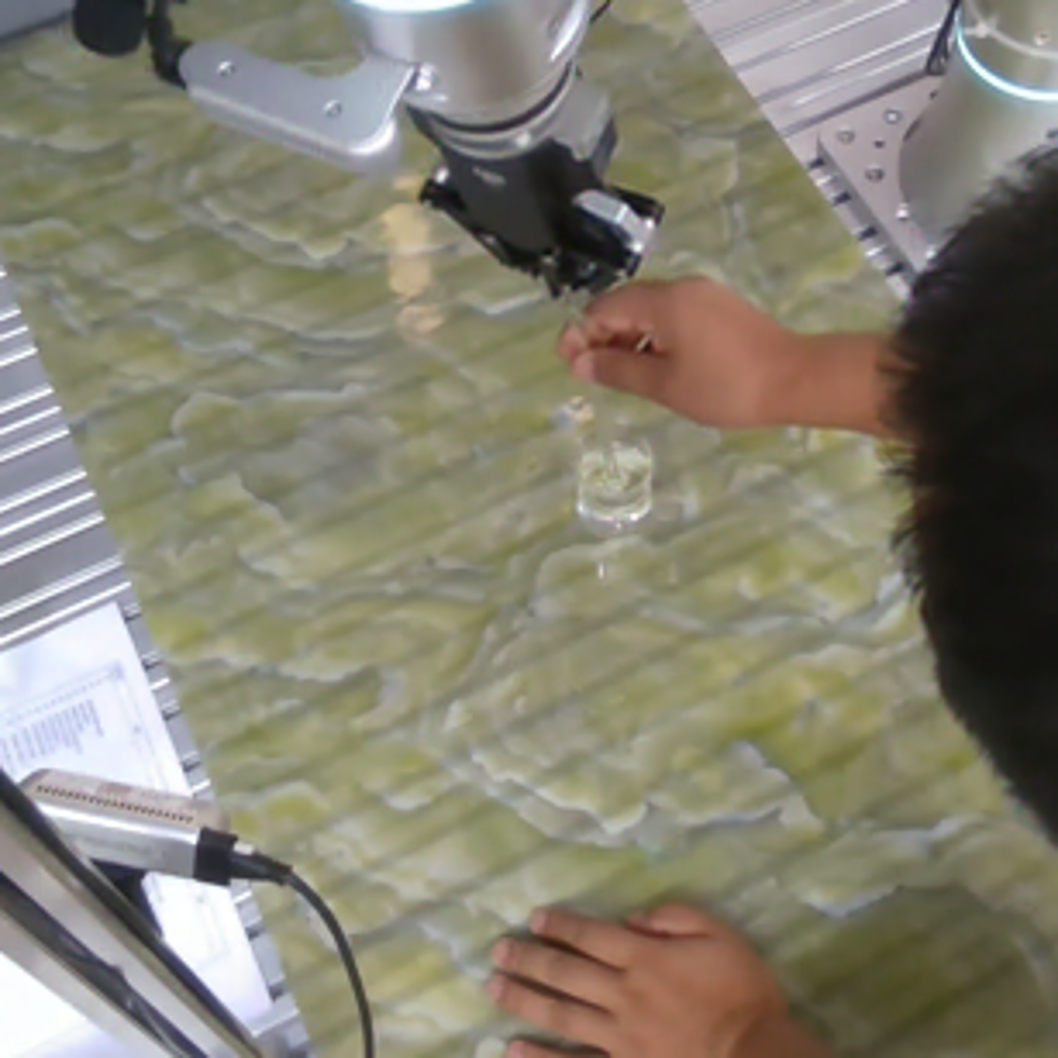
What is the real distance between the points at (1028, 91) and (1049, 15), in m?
0.071
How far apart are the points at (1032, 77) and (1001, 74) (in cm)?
2.3
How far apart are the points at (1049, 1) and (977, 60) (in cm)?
9.0
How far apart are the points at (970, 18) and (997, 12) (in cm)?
3.7
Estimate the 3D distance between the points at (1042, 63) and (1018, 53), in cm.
1.8
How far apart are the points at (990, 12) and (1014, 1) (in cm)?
2.7
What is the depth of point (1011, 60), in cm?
109.6
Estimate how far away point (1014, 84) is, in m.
1.112
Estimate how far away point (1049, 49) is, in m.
1.076
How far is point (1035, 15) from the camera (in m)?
1.055
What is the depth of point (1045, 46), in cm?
107.4
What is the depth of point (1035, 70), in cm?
109.5
